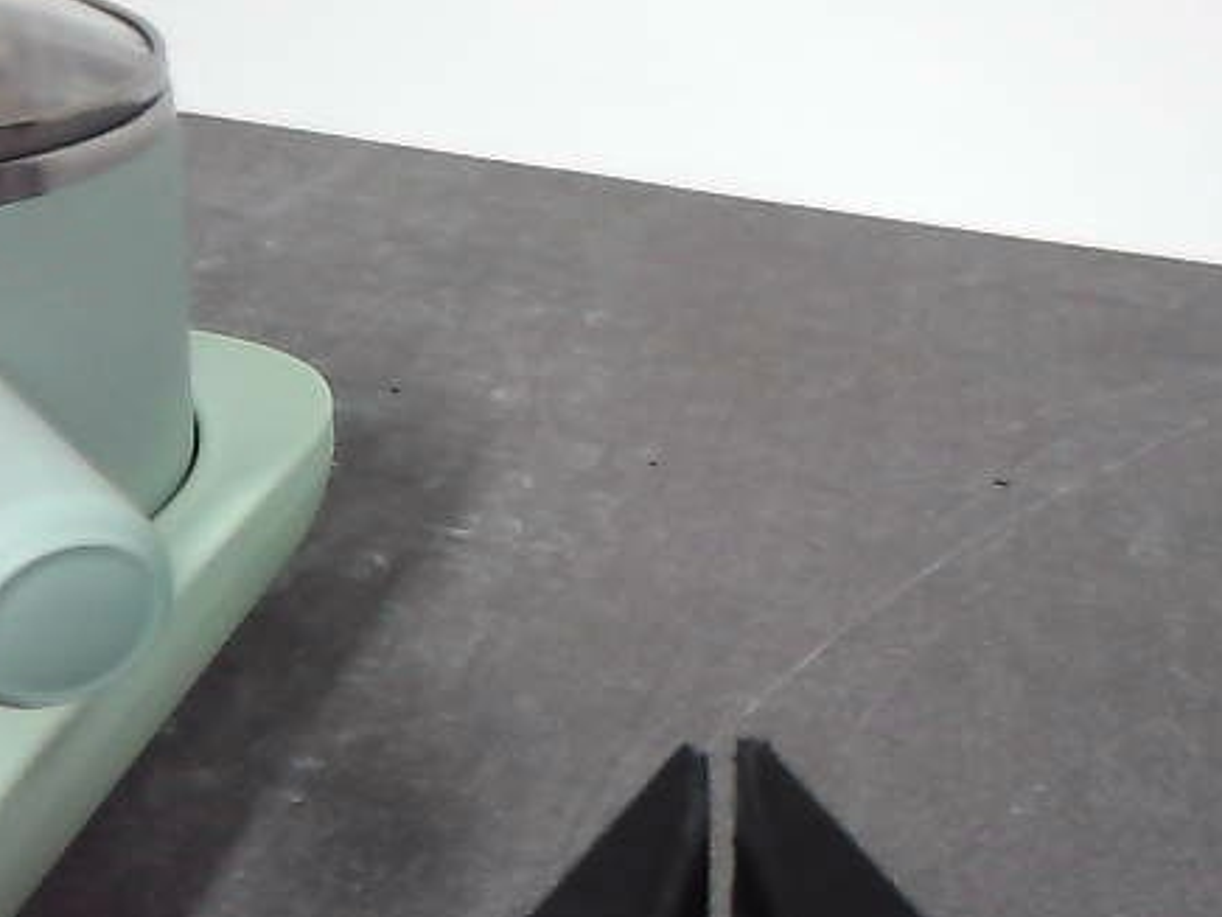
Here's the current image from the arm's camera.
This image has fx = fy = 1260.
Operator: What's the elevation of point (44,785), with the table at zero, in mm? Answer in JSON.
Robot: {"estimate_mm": 49}
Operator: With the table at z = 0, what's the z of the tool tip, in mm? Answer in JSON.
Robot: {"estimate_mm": 133}
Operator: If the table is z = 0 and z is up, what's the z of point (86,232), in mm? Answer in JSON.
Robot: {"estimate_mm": 127}
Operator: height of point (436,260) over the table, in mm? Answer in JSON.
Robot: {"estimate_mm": 0}
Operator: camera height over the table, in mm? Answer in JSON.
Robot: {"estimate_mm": 220}
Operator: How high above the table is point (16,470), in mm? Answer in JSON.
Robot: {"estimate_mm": 124}
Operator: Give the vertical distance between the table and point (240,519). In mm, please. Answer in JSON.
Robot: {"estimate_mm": 55}
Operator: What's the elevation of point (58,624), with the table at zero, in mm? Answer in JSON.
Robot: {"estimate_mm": 111}
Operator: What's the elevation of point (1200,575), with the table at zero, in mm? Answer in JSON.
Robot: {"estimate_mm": 0}
